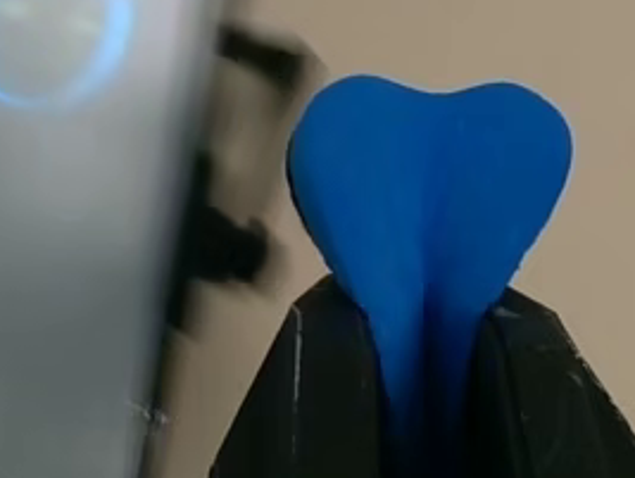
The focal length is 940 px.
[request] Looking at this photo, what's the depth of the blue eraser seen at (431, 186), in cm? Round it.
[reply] 11
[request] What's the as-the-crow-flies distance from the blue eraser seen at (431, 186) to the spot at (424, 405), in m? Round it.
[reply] 0.03
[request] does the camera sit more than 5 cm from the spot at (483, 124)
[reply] Yep
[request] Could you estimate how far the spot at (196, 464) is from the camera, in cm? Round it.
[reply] 21
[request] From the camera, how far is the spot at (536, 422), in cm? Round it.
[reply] 9
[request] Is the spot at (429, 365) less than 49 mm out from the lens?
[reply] Nope
